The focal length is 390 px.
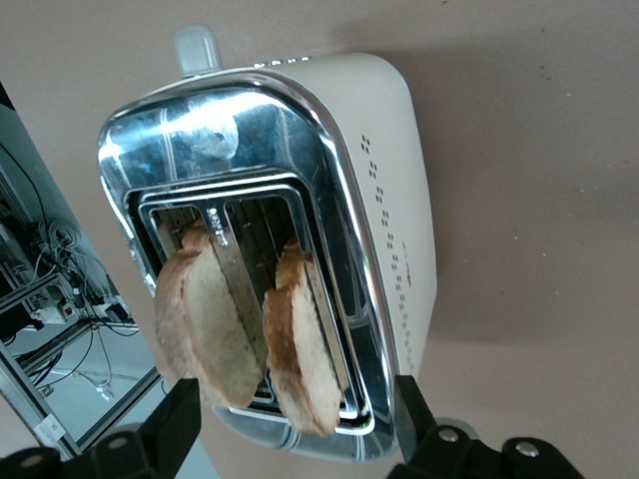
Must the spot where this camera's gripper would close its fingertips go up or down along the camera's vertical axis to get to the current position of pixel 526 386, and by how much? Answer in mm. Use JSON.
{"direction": "down", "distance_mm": 84}

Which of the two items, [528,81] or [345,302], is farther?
[528,81]

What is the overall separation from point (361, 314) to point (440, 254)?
18.9 centimetres

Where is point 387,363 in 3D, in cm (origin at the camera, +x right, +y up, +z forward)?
(3.5, -6.5, 21.0)

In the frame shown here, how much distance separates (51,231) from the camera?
5.519 ft

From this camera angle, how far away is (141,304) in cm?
56.3

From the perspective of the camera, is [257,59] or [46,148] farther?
[46,148]

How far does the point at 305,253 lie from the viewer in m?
0.188

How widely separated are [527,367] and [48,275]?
6.732 feet

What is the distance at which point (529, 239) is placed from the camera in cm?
32.5

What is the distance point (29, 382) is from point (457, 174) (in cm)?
122.2

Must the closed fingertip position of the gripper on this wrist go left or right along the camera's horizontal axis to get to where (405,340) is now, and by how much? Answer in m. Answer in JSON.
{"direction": "right", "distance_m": 0.060}

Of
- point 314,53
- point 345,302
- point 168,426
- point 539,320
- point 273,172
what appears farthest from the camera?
point 539,320

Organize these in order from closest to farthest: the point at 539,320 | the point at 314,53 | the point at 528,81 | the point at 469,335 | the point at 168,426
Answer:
the point at 168,426 → the point at 528,81 → the point at 314,53 → the point at 539,320 → the point at 469,335

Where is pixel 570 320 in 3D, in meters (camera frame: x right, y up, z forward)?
(0.223, -0.069, 0.345)

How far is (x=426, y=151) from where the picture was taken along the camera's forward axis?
323 millimetres

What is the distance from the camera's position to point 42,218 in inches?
65.57

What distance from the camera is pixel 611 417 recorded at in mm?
375

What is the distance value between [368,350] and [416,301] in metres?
0.068

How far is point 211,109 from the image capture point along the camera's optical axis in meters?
0.166

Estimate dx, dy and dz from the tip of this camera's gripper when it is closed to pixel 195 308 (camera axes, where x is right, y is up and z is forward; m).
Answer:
(-0.052, 0.030, 0.025)

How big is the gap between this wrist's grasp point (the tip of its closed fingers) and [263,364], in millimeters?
84

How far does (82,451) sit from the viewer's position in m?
1.139

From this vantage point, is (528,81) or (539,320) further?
(539,320)

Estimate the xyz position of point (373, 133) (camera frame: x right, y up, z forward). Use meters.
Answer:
(0.027, 0.058, 0.204)

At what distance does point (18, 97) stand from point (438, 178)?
49.0cm

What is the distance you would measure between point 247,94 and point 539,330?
340mm
